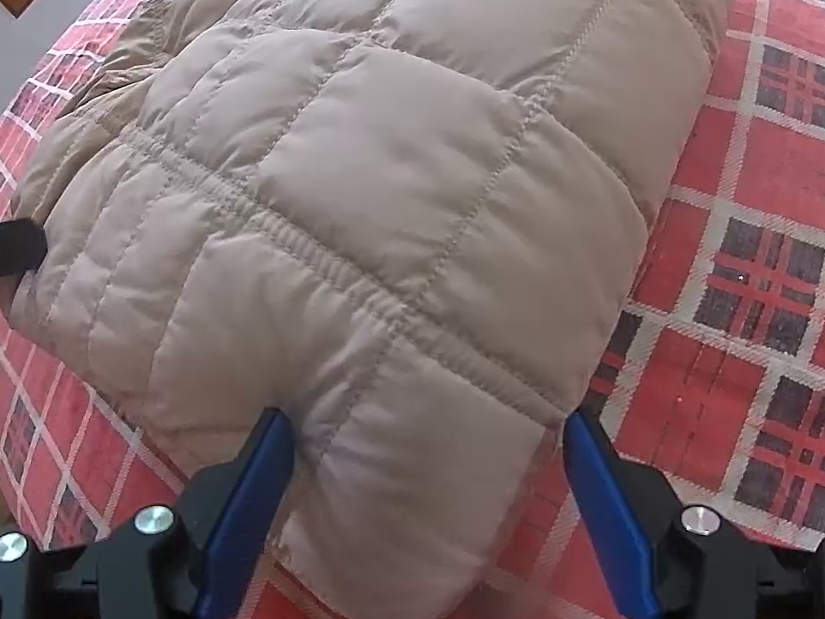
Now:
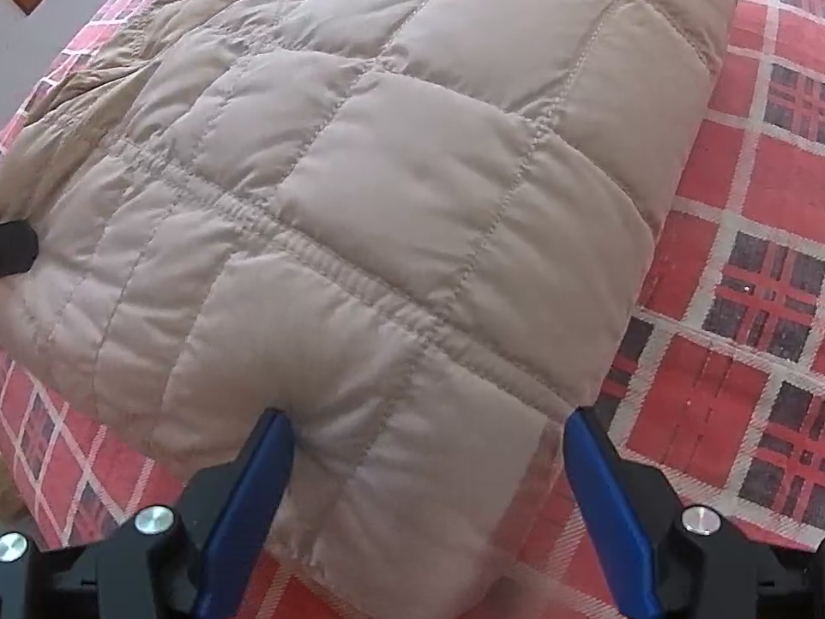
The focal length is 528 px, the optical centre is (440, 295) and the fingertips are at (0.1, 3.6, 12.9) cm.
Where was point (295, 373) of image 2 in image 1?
[273, 361]
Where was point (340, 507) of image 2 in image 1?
[321, 508]
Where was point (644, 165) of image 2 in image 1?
[641, 151]
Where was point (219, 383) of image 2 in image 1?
[199, 369]
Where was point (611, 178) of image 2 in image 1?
[606, 162]
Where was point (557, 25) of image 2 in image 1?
out of view
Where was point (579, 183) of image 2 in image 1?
[570, 166]
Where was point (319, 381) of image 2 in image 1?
[296, 372]
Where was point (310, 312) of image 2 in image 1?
[286, 297]
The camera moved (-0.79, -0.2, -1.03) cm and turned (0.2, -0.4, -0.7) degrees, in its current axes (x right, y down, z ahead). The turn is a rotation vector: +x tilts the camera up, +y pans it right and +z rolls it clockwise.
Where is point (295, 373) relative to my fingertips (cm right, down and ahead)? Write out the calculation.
In image 1: (273, 361)
Lens distortion: too large to triangulate
Depth ≈ 13.5 cm
Right of the camera = (x - centre x) × depth / focal length = (295 - 440) × 13.5 / 528 = -3.7 cm
Down from the camera = (y - centre y) × depth / focal length = (373 - 295) × 13.5 / 528 = 2.0 cm
From the fingertips = (right, down, depth) - fingertips = (-3.7, 2.0, 13.5) - (0.1, 3.6, 12.9) = (-3.8, -1.6, 0.6) cm
Between the fingers? maybe
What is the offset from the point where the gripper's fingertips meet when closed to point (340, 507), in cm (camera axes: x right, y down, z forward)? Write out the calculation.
In image 1: (321, 508)
Lens distortion: too large to triangulate
Depth ≈ 14.4 cm
Right of the camera ≈ -2.9 cm
Down from the camera ≈ 6.2 cm
From the fingertips = (right, down, depth) - fingertips = (-2.9, 6.2, 14.4) - (0.1, 3.6, 12.9) = (-3.0, 2.6, 1.5) cm
Between the fingers? no
